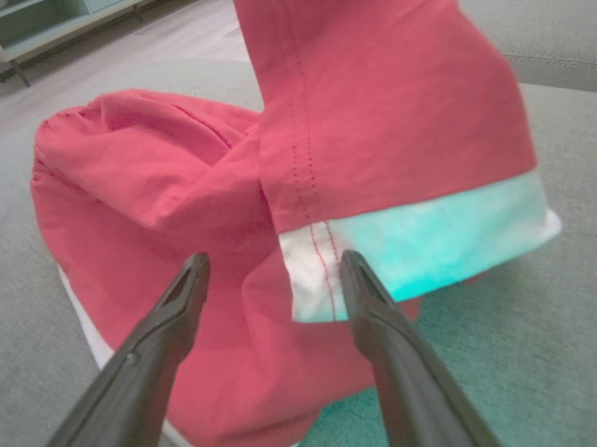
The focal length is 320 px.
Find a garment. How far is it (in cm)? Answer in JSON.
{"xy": [379, 164], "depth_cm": 9.8}
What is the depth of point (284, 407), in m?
0.106
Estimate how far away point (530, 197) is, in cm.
9.8
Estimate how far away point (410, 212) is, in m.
0.097
